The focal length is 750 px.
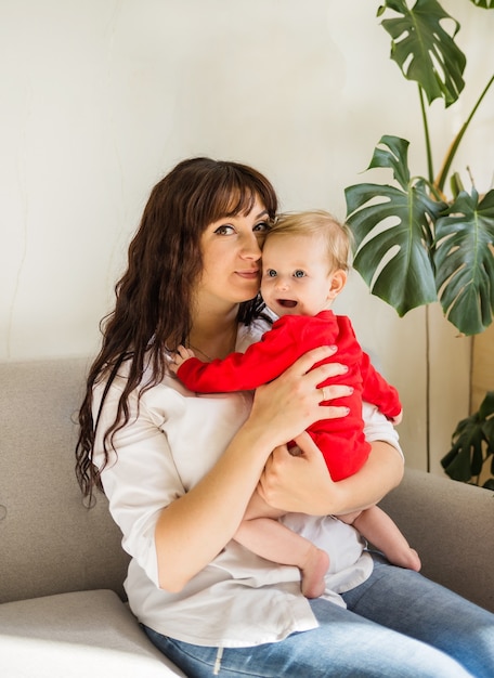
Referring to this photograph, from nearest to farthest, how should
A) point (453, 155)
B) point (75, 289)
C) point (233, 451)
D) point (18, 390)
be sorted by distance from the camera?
point (233, 451)
point (18, 390)
point (75, 289)
point (453, 155)

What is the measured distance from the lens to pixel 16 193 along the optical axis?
6.03 feet

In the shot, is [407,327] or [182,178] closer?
[182,178]

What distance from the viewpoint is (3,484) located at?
1.60 m

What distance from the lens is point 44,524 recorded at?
5.37 ft

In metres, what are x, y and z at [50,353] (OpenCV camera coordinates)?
(-0.51, 0.04, 1.96)

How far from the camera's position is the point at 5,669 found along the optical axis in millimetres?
1218

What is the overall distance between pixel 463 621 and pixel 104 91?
4.85ft

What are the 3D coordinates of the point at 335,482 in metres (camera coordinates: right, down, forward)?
(0.17, 0.28, 1.45)

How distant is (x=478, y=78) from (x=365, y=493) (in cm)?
175

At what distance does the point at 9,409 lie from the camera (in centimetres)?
164

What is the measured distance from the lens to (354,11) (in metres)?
2.32

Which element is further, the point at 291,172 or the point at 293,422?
the point at 291,172

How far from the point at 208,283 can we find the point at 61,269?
54 cm

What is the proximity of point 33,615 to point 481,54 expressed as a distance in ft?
7.39

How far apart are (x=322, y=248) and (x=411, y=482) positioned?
0.68 meters

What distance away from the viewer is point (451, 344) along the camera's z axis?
2752 millimetres

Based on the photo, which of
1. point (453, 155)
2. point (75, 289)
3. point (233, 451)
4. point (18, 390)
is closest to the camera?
point (233, 451)

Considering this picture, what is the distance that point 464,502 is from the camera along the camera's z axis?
1.71 m

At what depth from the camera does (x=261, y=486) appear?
140 centimetres

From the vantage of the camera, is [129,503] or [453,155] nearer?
[129,503]

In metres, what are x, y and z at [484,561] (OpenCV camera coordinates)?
(0.51, 0.48, 1.62)

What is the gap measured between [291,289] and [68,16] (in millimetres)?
948
